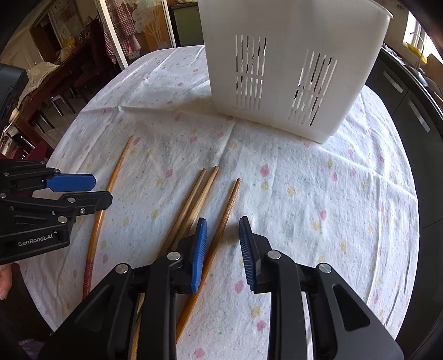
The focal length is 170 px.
Operator: Distance from the outer chopstick at (225, 216) to the spot at (227, 127)?
A) 9 centimetres B) 4 centimetres C) 41 centimetres D) 20 centimetres
Robot: A
Operator: Estimate the camera's range to the outer chopstick at (225, 216).
A) 3 centimetres B) 13 centimetres C) 27 centimetres D) 6 centimetres
Robot: B
Operator: What's the depth of the spot at (332, 163) in this frame?
A) 14 centimetres B) 28 centimetres C) 57 centimetres
Robot: A
Operator: Give me the range from the camera to the spot at (162, 234).
A) 27 centimetres B) 40 centimetres C) 19 centimetres D) 13 centimetres
Robot: D
Operator: What is the depth value of the spot at (227, 127)?
A) 17 centimetres B) 10 centimetres
Robot: A
Operator: How far is the spot at (173, 109) located from the spot at (185, 256)?
A) 18 centimetres B) 5 centimetres C) 10 centimetres
Robot: A
Operator: Compare the depth of the spot at (173, 109) and the spot at (261, 252); which is closer to the camera?
A) the spot at (261, 252) B) the spot at (173, 109)
Robot: A
